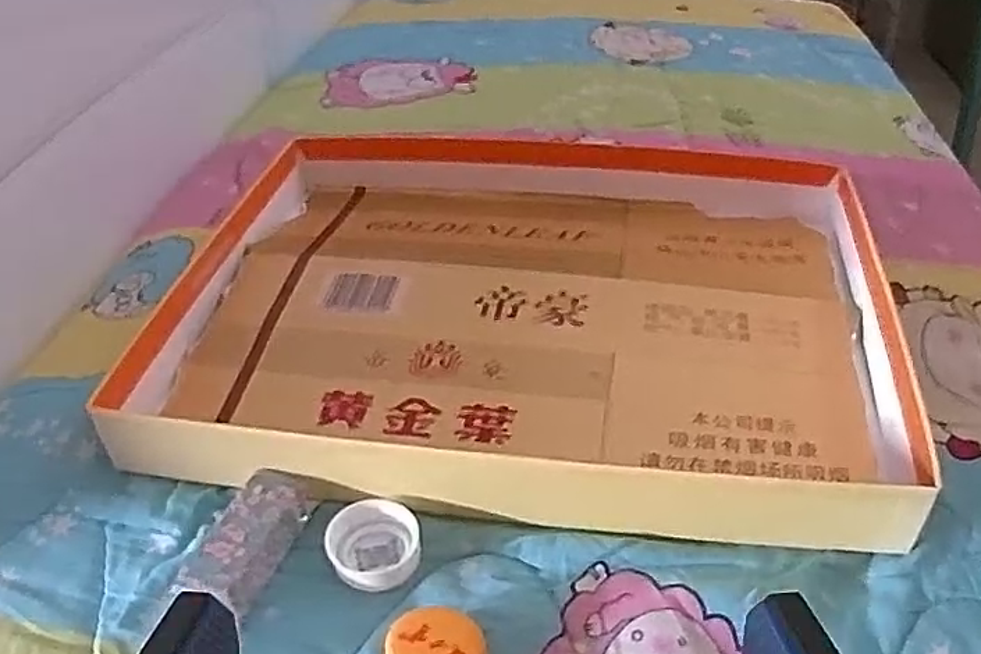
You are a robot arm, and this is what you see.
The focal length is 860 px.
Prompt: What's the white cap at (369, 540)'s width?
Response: I'd put it at 3.2 centimeters.

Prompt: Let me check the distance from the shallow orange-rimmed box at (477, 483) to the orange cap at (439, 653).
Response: approx 6.0 centimeters

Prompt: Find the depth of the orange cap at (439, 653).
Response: Approximately 23.7 centimeters.

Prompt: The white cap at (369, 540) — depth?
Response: Looks like 28.0 centimeters.

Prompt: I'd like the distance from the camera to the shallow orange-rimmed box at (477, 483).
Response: It's about 27.6 centimeters away.

